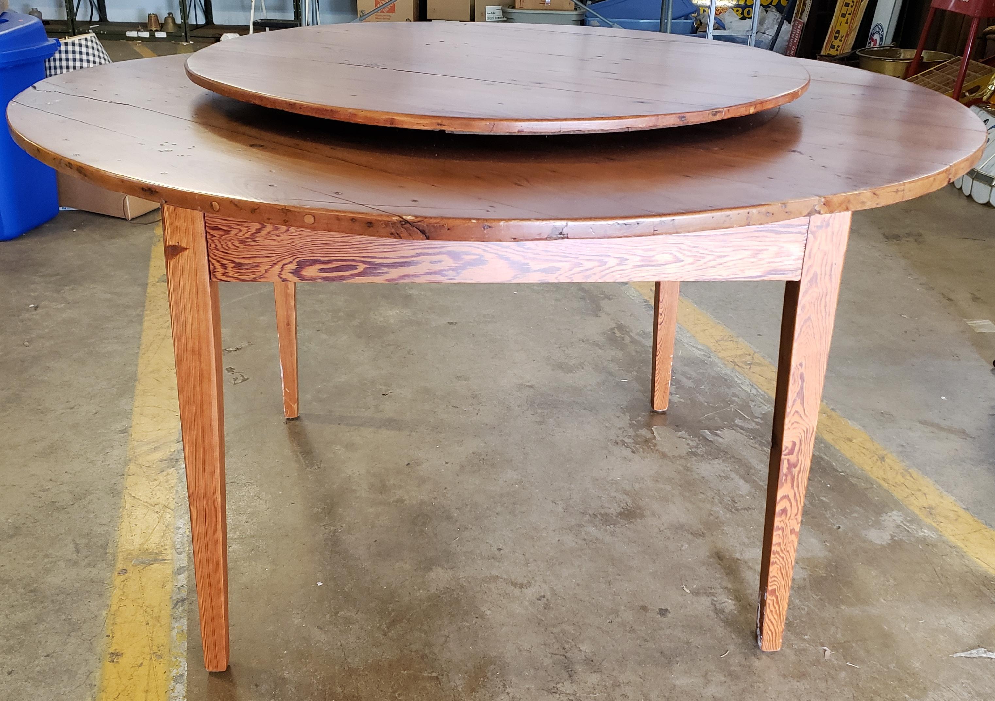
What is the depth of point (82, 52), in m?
3.572
